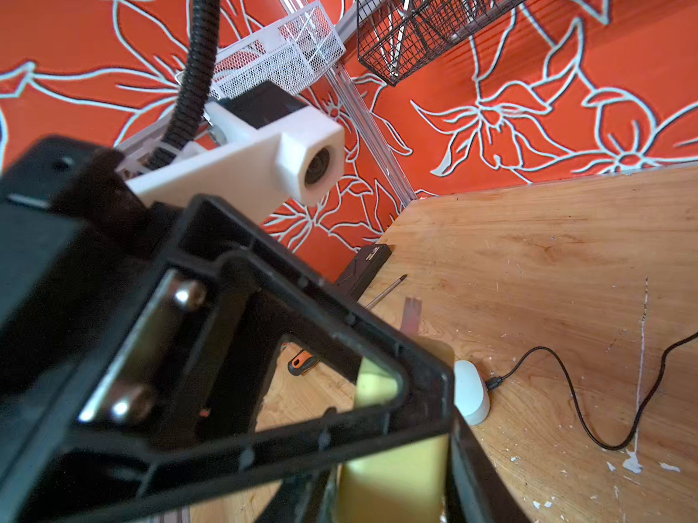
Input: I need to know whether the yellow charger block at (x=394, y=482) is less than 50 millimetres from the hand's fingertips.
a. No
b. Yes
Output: b
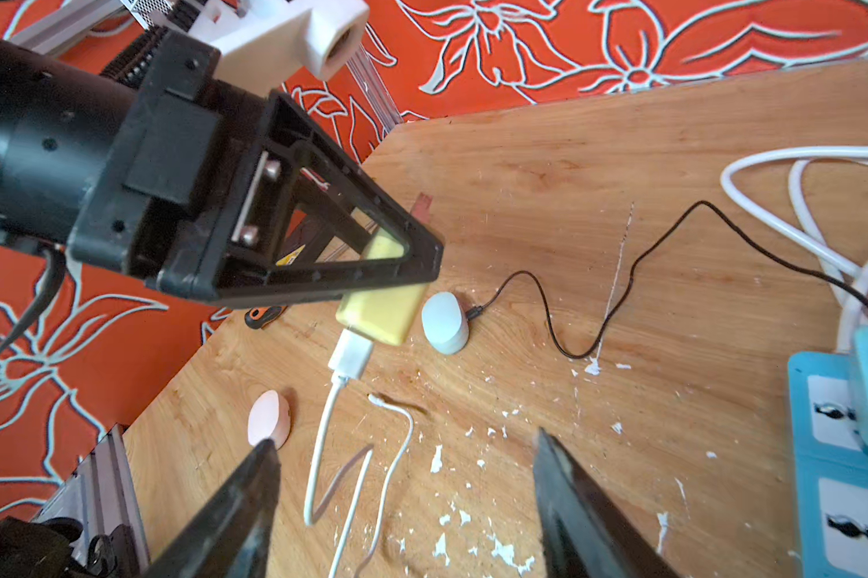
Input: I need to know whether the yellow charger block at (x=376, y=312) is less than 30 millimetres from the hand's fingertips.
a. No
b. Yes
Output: a
